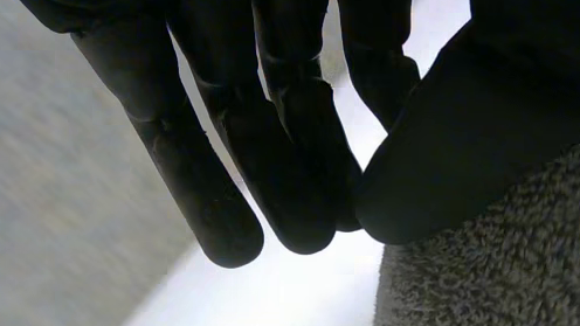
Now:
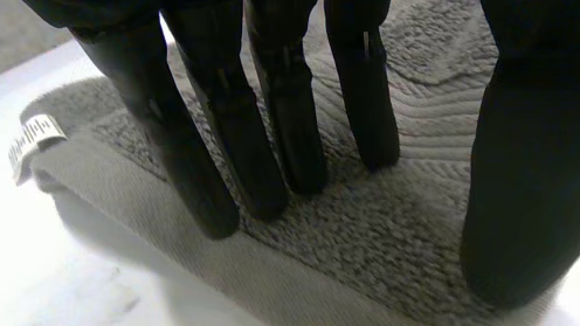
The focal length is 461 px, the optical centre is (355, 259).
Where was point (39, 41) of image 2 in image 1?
[183, 242]
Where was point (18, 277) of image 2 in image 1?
out of view
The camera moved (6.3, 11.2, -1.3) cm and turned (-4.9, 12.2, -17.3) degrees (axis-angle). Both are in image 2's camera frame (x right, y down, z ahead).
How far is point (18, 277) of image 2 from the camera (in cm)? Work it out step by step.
In image 1: out of view, so can't triangulate
Depth ≈ 18.8 cm
